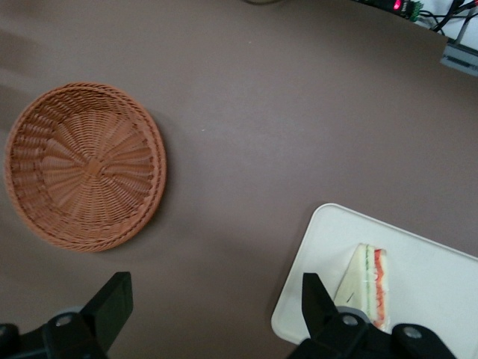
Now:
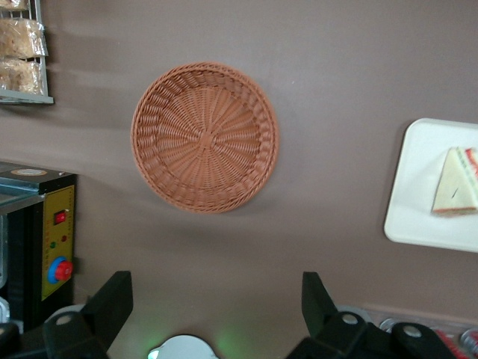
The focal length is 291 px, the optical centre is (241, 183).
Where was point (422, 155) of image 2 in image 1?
[327, 244]
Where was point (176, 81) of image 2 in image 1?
[74, 97]
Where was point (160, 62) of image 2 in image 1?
[71, 75]
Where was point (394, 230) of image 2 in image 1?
[283, 324]
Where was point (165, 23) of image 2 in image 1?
[87, 39]
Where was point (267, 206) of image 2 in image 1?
[146, 258]
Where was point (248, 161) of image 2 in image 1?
[134, 202]
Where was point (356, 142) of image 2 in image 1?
[258, 211]
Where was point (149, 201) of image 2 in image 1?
[19, 219]
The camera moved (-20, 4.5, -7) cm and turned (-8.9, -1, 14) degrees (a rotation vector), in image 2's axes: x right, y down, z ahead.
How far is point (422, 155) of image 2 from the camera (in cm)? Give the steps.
Same point in image 1: (327, 244)
Lens distortion: small
Corrected for the turn = (327, 244) rotated by (8.9, 1, -14) degrees = (338, 176)
Disparity in x = 338 - 422 = -84 px
Pixels from centre = 338 - 241 = 97 px
Depth = (focal length · move right - pixels from centre · move ahead) / disparity = (291 · (-20) - 97 · (-7)) / (-84) = (-5820 - (-679)) / (-84) = -5141 / (-84) = 61.2 cm
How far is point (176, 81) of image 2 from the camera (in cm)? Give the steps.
Same point in image 1: (74, 97)
Lens distortion: small
Corrected for the turn = (74, 97) rotated by (8.9, 1, -14) degrees = (51, 92)
Disparity in x = 51 - 176 = -125 px
Pixels from centre = 51 - 241 = -190 px
Depth = (focal length · move right - pixels from centre · move ahead) / disparity = (291 · (-20) - (-190) · (-7)) / (-125) = (-5820 - 1330) / (-125) = -7150 / (-125) = 57.2 cm
